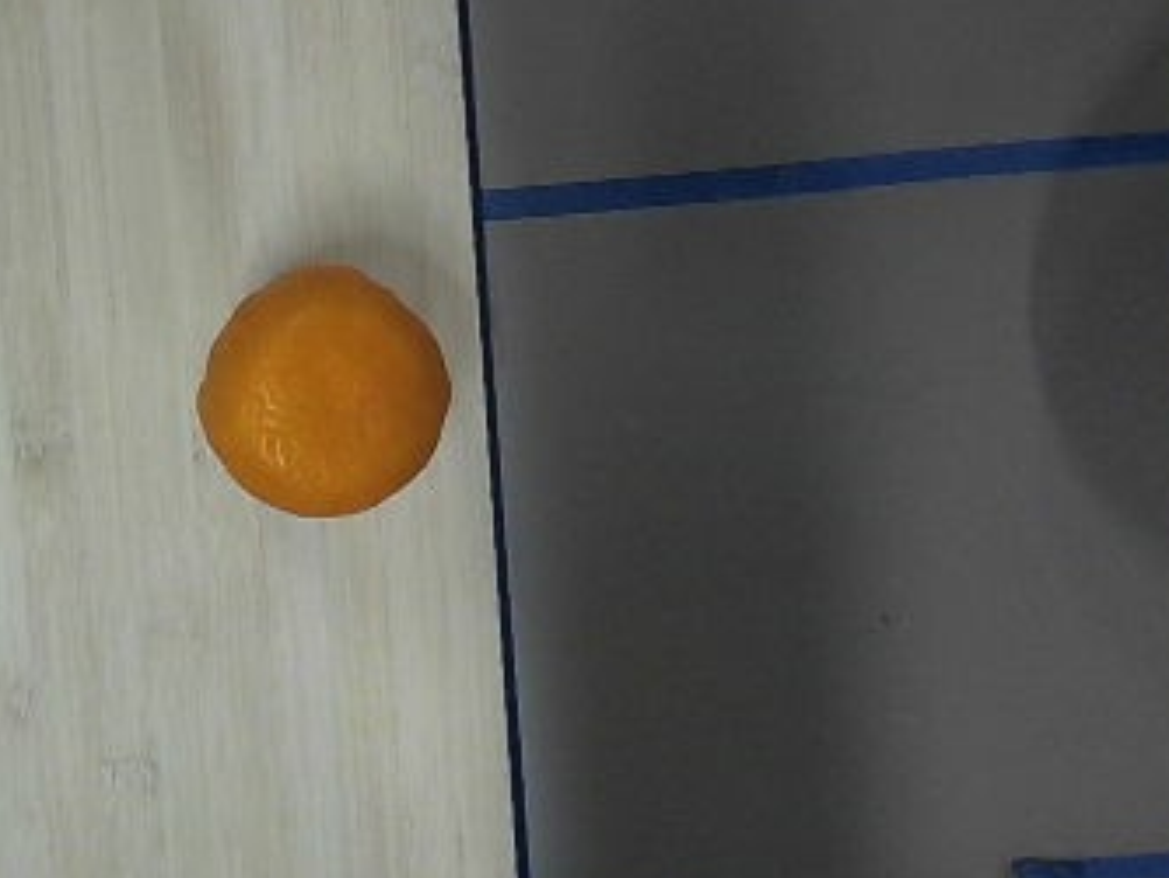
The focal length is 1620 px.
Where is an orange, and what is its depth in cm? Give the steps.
Location: (323, 393)
Endpoints: (222, 327), (429, 464)
Size in the image = sqrt((429 - 222)^2 + (464 - 327)^2) = 248 px
Real size ≈ 7.1 cm
Depth = focal length * real size / size in the image = 1620 * 7.1 / 248 = 46.4 cm
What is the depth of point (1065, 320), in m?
0.520
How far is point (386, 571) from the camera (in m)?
0.524
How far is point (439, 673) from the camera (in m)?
0.528
